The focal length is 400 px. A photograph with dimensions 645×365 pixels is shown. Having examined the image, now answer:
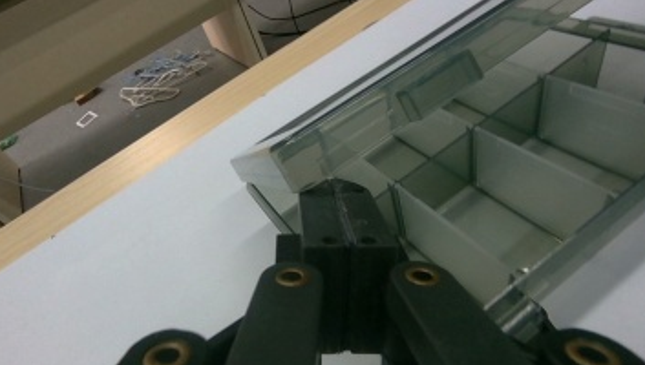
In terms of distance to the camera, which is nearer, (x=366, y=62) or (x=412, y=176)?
(x=412, y=176)

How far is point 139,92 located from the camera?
80.18 inches

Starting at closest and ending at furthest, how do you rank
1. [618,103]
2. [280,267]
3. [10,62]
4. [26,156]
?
[280,267] < [618,103] < [10,62] < [26,156]

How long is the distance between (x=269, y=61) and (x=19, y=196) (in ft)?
5.659

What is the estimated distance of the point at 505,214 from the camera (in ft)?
0.659

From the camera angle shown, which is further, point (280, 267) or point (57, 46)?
point (57, 46)

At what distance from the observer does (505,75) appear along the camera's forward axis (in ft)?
0.708

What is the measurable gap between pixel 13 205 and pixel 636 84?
192.3 centimetres

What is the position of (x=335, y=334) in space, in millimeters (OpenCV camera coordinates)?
(3, 32, 83)

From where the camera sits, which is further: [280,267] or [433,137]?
[433,137]

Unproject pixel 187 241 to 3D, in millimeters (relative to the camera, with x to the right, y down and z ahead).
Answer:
(-86, 38, 248)

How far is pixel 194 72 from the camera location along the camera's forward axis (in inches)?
79.76

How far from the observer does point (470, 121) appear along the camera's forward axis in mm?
249

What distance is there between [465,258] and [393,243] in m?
0.094

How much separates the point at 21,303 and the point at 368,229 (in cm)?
27.4

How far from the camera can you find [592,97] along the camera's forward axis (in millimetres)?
186

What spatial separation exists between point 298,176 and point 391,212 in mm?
74

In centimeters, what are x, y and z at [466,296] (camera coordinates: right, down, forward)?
(2.4, 1.9, 6.8)

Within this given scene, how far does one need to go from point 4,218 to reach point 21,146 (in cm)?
76.5

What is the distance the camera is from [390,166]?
24.4 centimetres

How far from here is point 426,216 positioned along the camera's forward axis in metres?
0.167

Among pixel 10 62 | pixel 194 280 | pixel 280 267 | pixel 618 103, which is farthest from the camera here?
pixel 10 62

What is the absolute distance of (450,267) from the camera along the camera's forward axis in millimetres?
177
